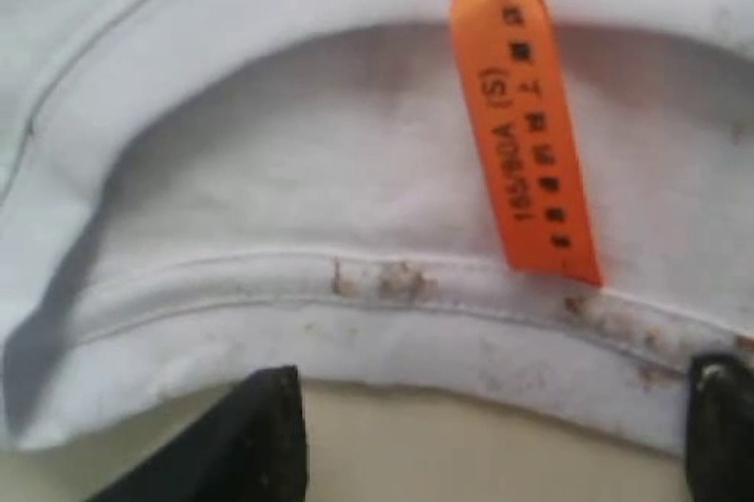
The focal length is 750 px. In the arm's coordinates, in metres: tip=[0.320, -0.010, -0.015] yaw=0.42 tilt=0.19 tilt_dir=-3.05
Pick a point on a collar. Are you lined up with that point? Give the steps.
Collar: at (457, 330)
Where the gripper would land: (504, 392)
Gap right in the image ≈ -0.008 m
Gap up in the image ≈ 0.011 m
Image right, in the arm's axes = (cos(yaw), sin(yaw)) = (cos(0.42), sin(0.42)) = (0.913, 0.408)
Image up, in the arm's axes = (-sin(yaw), cos(yaw)) = (-0.408, 0.913)
Move = gap right · image right + gap up · image up = -0.008 · (0.913, 0.408) + 0.011 · (-0.408, 0.913) = (-0.012, 0.007) m
Goal = tip + move = (0.320, -0.010) + (-0.012, 0.007) = (0.308, -0.003) m
Distance to move = √((-0.012)² + 0.007²) = 0.014 m
Lined up (within 0.02 m)? 0.014 < 0.02, so yes
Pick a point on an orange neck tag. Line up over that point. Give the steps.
Orange neck tag: at (525, 115)
Where the gripper would land: (504, 392)
Gap right in the image ≈ 0.004 m
Gap up in the image ≈ 0.049 m
Image right, in the arm's axes = (cos(yaw), sin(yaw)) = (cos(0.42), sin(0.42)) = (0.913, 0.408)
Image up, in the arm's axes = (-sin(yaw), cos(yaw)) = (-0.408, 0.913)
Move = gap right · image right + gap up · image up = 0.004 · (0.913, 0.408) + 0.049 · (-0.408, 0.913) = (-0.016, 0.046) m
Goal = tip + move = (0.320, -0.010) + (-0.016, 0.046) = (0.304, 0.036) m
Distance to move = √((-0.016)² + 0.046²) = 0.049 m
Lined up before the move (within 0.02 m)? 0.049 ≥ 0.02, so no
